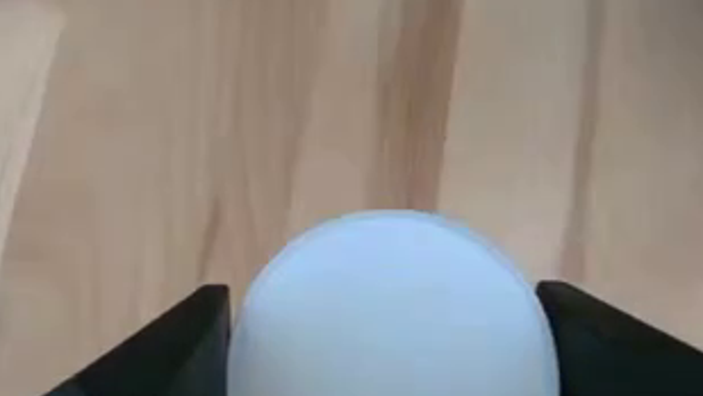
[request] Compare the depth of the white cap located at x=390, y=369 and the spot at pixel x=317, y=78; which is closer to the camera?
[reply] The white cap located at x=390, y=369
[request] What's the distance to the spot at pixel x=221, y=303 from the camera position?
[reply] 0.097 m
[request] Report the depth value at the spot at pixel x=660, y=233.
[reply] 0.234 m
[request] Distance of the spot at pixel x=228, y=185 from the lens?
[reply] 0.243 m
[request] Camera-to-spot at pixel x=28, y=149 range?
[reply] 0.248 m
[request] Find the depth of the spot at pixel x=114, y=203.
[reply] 0.243 m
